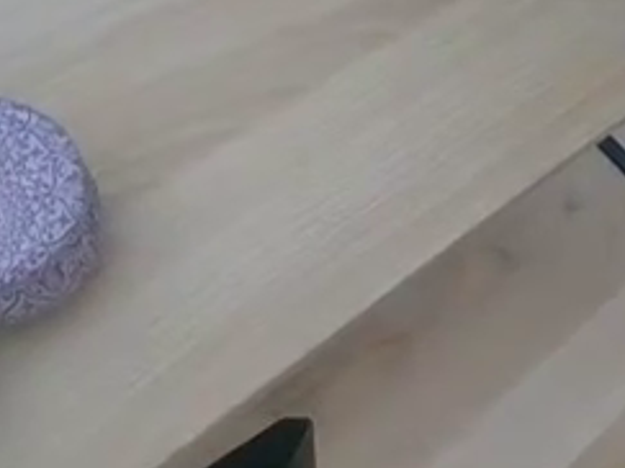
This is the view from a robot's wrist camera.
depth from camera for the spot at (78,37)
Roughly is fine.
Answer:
Somewhere near 31 cm.
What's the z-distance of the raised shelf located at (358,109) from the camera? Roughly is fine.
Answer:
It's roughly 30 cm from the lens.
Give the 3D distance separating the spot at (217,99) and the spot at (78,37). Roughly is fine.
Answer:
Estimated: 5 cm.
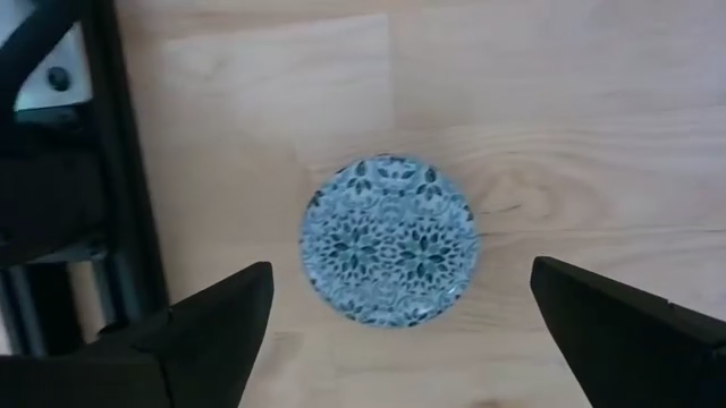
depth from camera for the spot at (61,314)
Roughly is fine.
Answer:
Somewhere near 19 cm.
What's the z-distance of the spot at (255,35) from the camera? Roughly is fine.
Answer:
It's roughly 16 cm from the lens.
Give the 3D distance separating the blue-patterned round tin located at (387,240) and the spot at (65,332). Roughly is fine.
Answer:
Estimated: 18 cm.
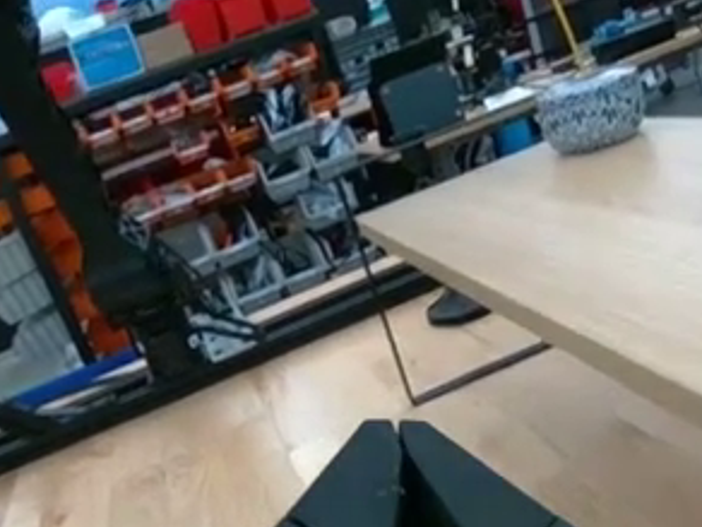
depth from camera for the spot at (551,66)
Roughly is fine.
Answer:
Somewhere near 302 cm.
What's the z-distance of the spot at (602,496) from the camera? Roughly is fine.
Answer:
It's roughly 40 cm from the lens.
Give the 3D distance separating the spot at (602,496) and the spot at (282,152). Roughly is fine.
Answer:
Estimated: 220 cm.
